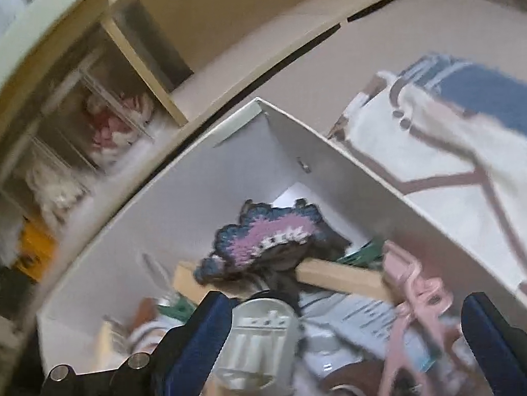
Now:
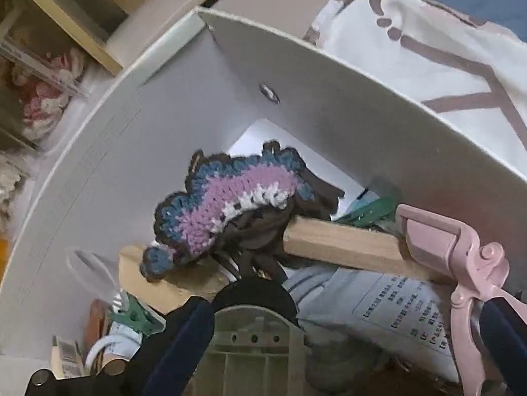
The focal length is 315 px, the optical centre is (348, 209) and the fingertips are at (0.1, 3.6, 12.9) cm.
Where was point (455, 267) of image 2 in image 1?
[402, 288]
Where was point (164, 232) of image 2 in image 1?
[219, 248]
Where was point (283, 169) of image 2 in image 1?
[307, 219]
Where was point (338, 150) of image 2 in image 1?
[349, 211]
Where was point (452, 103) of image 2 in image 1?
[442, 181]
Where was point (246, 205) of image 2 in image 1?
[279, 240]
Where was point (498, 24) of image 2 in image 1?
[488, 115]
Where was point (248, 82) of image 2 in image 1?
[290, 155]
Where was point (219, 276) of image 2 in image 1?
[252, 287]
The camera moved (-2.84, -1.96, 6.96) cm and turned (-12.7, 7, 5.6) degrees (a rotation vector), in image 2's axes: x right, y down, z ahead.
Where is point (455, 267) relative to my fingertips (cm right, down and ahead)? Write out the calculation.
Match in image 1: (402, 288)
Lens distortion: small
Without the rotation = (402, 288) rotated by (12.7, -7, -5.6) degrees = (366, 213)
Parallax in x = 366 − 455 = -89 px
Pixels from centre = 366 − 348 = 18 px
Depth = (focal length × move right − pixels from centre × move ahead) / parallax = (315 × (-2.84) − 18 × 6.96) / (-89) = (-894.6 − 125.28) / (-89) = -1019.88 / (-89) = 11.5 cm
Right of the camera ≈ 4.1 cm
Down from the camera ≈ 2.2 cm
Offset = (right, down, depth) − fingertips = (4.1, 2.2, 11.5) − (0.1, 3.6, 12.9) = (4.0, -1.4, -1.4) cm
Would closing now pinch that exact spot? maybe
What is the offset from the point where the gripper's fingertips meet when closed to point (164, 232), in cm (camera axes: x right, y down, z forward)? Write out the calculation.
Match in image 1: (219, 248)
Lens distortion: noticeable, but triangulation still works here
Without the rotation = (219, 248) rotated by (12.7, -7, -5.6) degrees = (174, 193)
Parallax in y = 193 − 232 = -39 px
Pixels from centre = 193 − 209 = -16 px
Depth = (focal length × move down − pixels from centre × move ahead) / parallax = (315 × (-1.96) − (-16) × 6.96) / (-39) = (-617.4 − (-111.36)) / (-39) = -506.04 / (-39) = 13.0 cm
Right of the camera ≈ -8.7 cm
Down from the camera ≈ 1.1 cm
Offset = (right, down, depth) − fingertips = (-8.7, 1.1, 13.0) − (0.1, 3.6, 12.9) = (-8.8, -2.5, 0.1) cm
Would closing now pinch that exact spot? no
